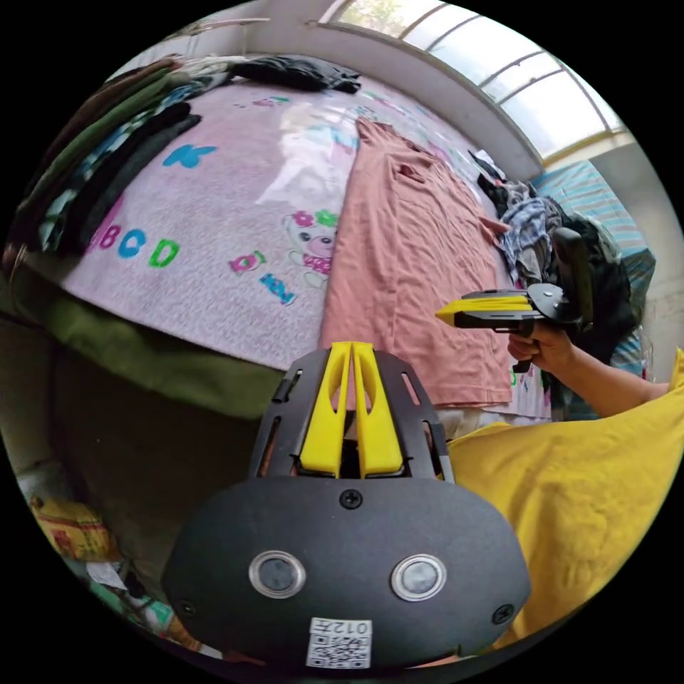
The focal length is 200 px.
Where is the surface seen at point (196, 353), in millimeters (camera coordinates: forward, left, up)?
(177, 158, -4)

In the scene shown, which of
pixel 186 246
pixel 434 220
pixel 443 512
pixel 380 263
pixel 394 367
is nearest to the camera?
pixel 443 512

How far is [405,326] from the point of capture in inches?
10.29

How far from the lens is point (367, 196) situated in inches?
10.94

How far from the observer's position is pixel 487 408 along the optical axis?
0.345 m

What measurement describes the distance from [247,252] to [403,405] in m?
0.238

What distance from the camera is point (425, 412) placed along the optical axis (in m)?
0.078

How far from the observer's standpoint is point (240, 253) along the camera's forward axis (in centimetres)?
20.5

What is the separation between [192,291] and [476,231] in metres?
0.658

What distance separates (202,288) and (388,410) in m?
0.224

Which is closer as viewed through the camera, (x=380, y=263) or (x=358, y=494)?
(x=358, y=494)

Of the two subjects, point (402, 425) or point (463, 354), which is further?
point (463, 354)

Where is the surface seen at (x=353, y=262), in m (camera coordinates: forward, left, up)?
(0.253, -0.011, 0.116)

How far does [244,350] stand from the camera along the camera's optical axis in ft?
0.650

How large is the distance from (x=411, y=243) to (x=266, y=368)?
0.295 meters

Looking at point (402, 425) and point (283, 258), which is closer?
point (402, 425)

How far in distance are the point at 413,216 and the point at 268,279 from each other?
294 millimetres

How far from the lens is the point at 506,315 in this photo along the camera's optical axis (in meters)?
0.151

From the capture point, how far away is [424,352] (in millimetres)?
263

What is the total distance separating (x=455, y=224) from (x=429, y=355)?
0.366 metres

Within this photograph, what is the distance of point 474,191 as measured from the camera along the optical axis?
0.544 m

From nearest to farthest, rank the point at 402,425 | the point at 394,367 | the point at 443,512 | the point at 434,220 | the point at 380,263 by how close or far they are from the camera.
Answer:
the point at 443,512 < the point at 402,425 < the point at 394,367 < the point at 380,263 < the point at 434,220

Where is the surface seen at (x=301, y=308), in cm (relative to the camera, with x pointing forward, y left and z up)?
(22.7, 5.1, 4.7)
